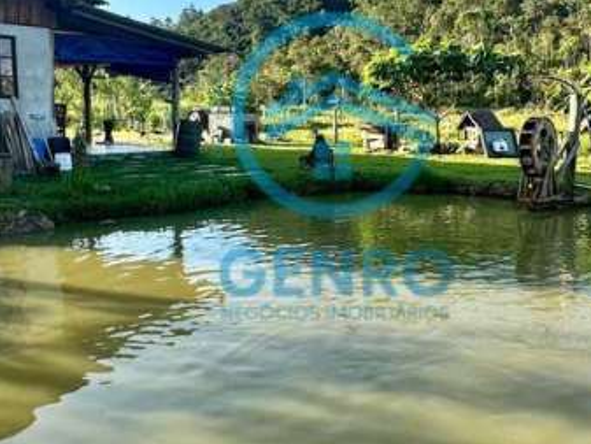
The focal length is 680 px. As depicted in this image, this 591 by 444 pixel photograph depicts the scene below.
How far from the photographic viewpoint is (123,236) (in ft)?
35.7

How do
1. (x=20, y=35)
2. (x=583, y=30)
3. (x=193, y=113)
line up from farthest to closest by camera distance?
(x=583, y=30)
(x=193, y=113)
(x=20, y=35)

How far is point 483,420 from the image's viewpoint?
15.0 ft

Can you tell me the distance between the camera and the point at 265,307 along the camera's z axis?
23.4ft

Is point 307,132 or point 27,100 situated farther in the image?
point 307,132

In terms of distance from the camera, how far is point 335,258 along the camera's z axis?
31.0 feet

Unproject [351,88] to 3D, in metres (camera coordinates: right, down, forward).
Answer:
(3.55, -8.42, 41.94)

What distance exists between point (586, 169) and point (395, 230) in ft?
32.4

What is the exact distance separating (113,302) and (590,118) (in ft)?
42.6

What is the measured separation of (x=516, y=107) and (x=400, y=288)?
34.3 meters

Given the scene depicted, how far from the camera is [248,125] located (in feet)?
96.6

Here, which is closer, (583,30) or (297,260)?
(297,260)

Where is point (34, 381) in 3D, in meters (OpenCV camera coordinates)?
(-1.97, 1.19, 5.37)

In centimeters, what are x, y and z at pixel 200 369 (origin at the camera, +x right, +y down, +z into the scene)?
(-74, 115, 548)

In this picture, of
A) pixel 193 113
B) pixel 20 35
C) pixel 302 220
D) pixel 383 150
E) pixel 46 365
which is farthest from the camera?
pixel 193 113

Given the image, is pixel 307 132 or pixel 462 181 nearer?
pixel 462 181

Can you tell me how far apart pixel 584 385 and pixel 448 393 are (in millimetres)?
1082

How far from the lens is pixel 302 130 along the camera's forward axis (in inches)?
1422

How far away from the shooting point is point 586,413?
4631 mm

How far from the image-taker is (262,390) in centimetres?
509

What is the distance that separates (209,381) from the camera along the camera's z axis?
5.24 metres

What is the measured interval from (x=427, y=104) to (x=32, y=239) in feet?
78.7

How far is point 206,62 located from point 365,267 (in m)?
65.6
